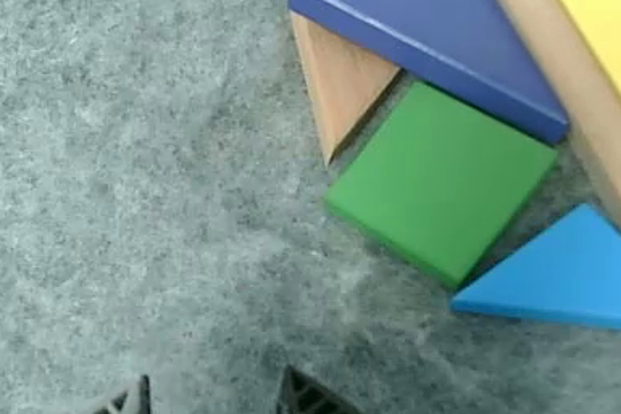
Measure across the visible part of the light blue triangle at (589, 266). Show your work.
True size ~ 2.2 cm
Edge pixels: (583, 324), (596, 210)
Size in the image = sqrt((596 - 583)**2 + (324 - 210)**2) = 115 px
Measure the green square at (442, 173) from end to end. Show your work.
True size ~ 3.4 cm
Edge pixels: (393, 248), (483, 113)
Size in the image = sqrt((483 - 393)**2 + (248 - 113)**2) = 162 px
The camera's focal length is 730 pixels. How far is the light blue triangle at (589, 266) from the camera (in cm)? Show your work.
Depth = focal length * true size / size in the image = 730 * 2.2 / 115 = 14.0 cm
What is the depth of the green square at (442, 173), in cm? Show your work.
Depth = focal length * true size / size in the image = 730 * 3.4 / 162 = 15.3 cm
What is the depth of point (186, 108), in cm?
17.7
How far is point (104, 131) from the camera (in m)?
0.179
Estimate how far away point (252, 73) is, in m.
0.177
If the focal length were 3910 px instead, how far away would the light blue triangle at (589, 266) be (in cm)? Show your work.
Depth = focal length * true size / size in the image = 3910 * 2.2 / 115 = 74.8 cm
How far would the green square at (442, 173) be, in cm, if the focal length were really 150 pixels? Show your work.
Depth = focal length * true size / size in the image = 150 * 3.4 / 162 = 3.1 cm
